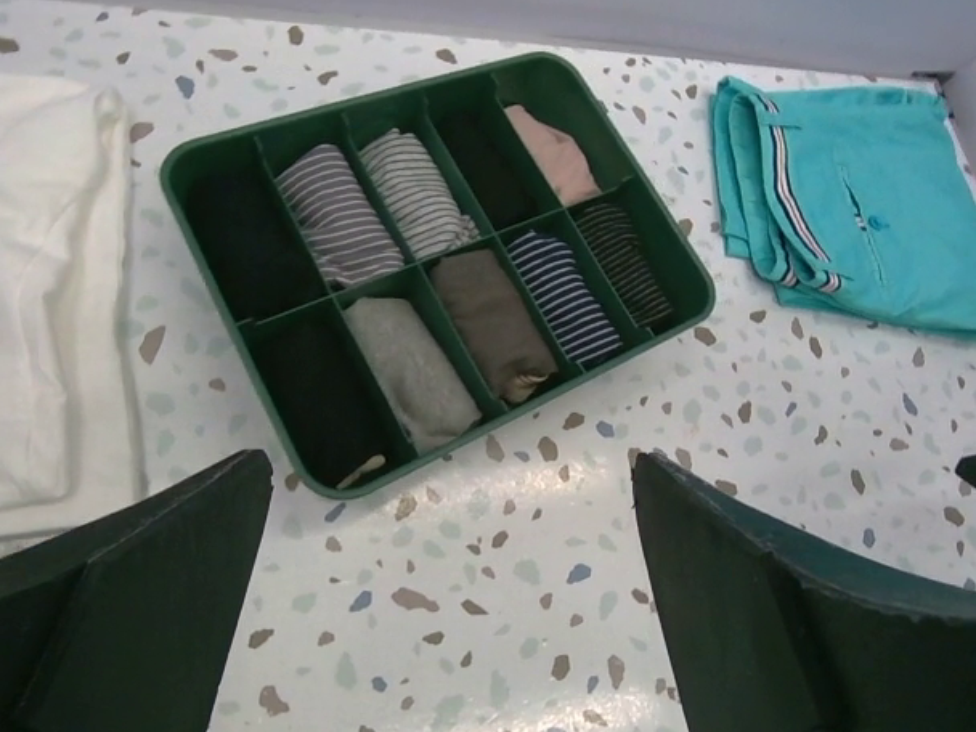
Question: Work out how far left or right the underwear seen at (323, 398) is from the claw. (in inches)
Answer: left: 3.4 in

Question: Operator question: is the white folded garment seen at (42, 296) on the right of the gripper? Write 1 for yes and 0 for no.
Answer: 0

Question: Along the approach direction, how far must the gripper still advance to reach the white folded garment seen at (42, 296) (inches)?
Answer: about 8.0 in

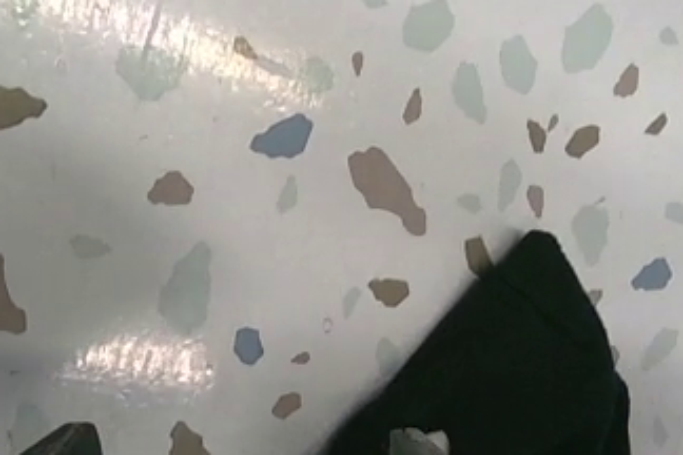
Question: Work out how far left or right the underwear seen at (528, 409) is from the claw. (in inches)
Answer: right: 3.2 in

Question: Along the approach direction, how far must the gripper still advance to reach the underwear seen at (528, 409) (inches)?
Answer: about 2.3 in

